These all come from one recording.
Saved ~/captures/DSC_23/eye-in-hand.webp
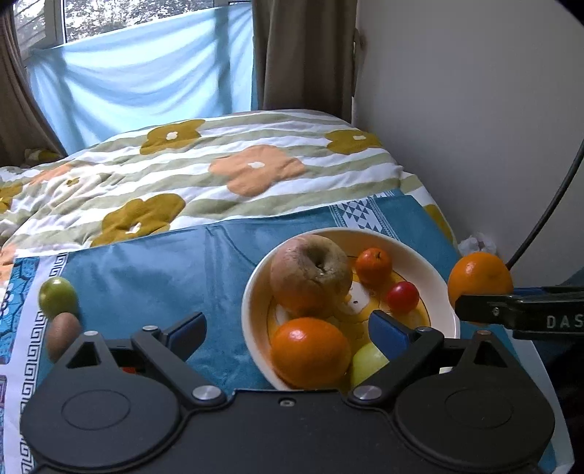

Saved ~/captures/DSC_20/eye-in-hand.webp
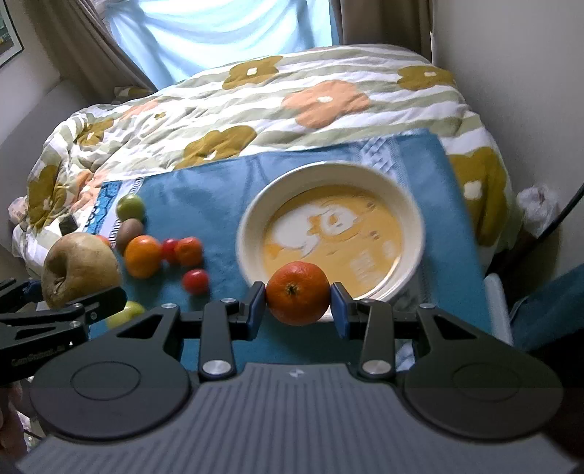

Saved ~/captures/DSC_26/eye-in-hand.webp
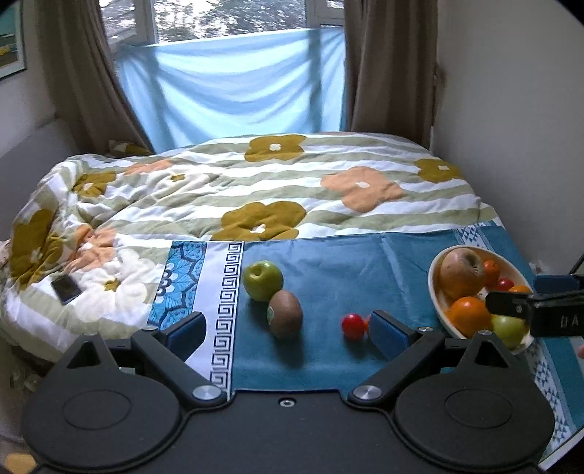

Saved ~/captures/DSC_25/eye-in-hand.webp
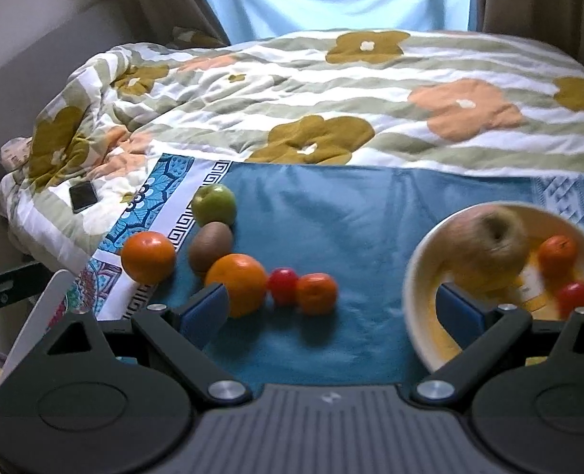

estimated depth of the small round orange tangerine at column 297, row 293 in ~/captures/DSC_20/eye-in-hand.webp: 128 millimeters.
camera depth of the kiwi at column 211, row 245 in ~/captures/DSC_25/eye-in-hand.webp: 344 millimeters.
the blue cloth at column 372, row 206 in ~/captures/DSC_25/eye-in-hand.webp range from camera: 381 millimeters.
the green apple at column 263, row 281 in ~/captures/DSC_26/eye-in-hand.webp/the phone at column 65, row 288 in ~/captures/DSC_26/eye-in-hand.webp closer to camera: The green apple.
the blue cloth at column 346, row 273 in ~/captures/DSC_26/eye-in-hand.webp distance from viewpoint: 400 millimeters.
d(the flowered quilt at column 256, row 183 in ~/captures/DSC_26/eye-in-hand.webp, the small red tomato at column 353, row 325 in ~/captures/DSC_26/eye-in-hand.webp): 781 millimeters.
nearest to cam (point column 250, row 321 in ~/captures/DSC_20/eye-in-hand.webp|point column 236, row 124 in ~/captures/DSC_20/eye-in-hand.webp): Point column 250, row 321 in ~/captures/DSC_20/eye-in-hand.webp.
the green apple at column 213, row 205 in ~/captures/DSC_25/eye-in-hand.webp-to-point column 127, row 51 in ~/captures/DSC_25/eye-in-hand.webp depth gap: 858 millimeters.
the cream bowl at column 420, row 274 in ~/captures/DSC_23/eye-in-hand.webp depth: 268 millimeters.
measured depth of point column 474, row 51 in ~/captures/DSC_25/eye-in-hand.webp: 905 millimeters.
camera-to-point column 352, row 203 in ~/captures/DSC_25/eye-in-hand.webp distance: 391 millimeters.
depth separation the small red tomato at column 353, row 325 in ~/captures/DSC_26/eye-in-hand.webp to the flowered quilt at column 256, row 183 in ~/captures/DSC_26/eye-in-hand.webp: 673 millimeters.
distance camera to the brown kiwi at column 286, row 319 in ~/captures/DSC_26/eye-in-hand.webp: 306 millimeters.
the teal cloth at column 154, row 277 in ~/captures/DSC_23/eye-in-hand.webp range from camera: 290 millimeters.
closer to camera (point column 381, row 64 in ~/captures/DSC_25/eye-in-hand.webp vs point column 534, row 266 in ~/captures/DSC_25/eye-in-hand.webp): Point column 534, row 266 in ~/captures/DSC_25/eye-in-hand.webp.
